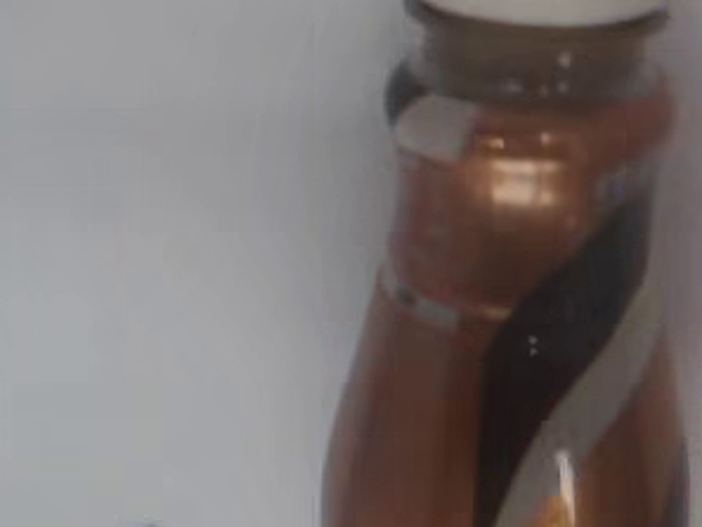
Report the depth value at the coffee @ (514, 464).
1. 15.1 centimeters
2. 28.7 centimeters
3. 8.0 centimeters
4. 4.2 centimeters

1

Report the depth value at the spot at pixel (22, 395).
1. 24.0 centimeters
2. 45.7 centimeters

1

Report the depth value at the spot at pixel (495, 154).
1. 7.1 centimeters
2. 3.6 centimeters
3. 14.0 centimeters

3

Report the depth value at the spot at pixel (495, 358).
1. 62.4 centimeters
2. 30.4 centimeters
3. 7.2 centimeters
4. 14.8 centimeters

4

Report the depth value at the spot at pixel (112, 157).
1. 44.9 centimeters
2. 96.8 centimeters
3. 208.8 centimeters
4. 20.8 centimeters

4

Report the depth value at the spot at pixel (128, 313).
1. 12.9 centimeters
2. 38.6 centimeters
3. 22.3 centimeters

3

